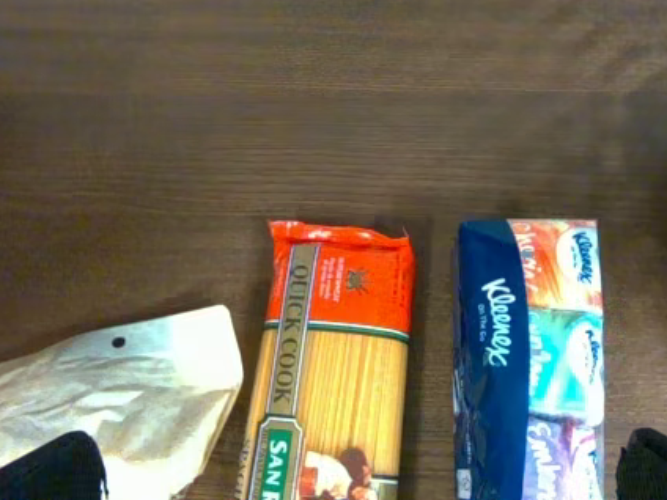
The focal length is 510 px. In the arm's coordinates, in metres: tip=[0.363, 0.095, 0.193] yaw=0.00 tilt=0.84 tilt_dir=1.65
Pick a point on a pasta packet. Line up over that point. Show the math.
Pasta packet: at (323, 434)
Where the gripper would land: (401, 476)
Gap right in the picture ~ -0.040 m
Gap up in the picture ~ 0.020 m
Picture right, in the arm's axes = (cos(yaw), sin(yaw)) = (cos(0.00), sin(0.00)) = (1.000, 0.000)
Picture up, in the arm's axes = (-sin(yaw), cos(yaw)) = (0.000, 1.000)
Move = gap right * picture right + gap up * picture up = -0.040 * (1.000, 0.000) + 0.020 * (0.000, 1.000) = (-0.040, 0.020) m
Goal = tip + move = (0.363, 0.095) + (-0.040, 0.020) = (0.323, 0.115) m
Distance to move = sqrt((-0.040)**2 + 0.020**2) = 0.045 m
Already lined up (within 0.02 m)? 0.045 >= 0.02, so no
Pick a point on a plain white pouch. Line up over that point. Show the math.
Plain white pouch: at (134, 382)
Where the gripper would land: (401, 476)
Gap right in the picture ~ -0.151 m
Gap up in the picture ~ 0.048 m
Picture right, in the arm's axes = (cos(yaw), sin(yaw)) = (cos(0.00), sin(0.00)) = (1.000, 0.000)
Picture up, in the arm's axes = (-sin(yaw), cos(yaw)) = (0.000, 1.000)
Move = gap right * picture right + gap up * picture up = -0.151 * (1.000, 0.000) + 0.048 * (0.000, 1.000) = (-0.151, 0.048) m
Goal = tip + move = (0.363, 0.095) + (-0.151, 0.048) = (0.212, 0.143) m
Distance to move = sqrt((-0.151)**2 + 0.048**2) = 0.158 m
Already lined up (within 0.02 m)? 0.158 >= 0.02, so no
